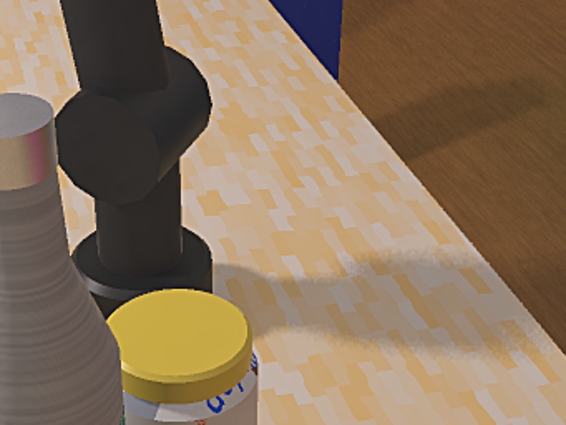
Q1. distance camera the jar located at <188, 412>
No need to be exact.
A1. roughly 45 cm

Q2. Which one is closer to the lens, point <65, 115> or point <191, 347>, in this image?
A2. point <191, 347>

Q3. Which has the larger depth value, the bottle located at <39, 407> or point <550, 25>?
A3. point <550, 25>

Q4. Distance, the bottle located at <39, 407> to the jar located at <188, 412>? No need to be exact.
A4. roughly 10 cm

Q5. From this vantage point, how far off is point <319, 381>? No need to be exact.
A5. roughly 58 cm

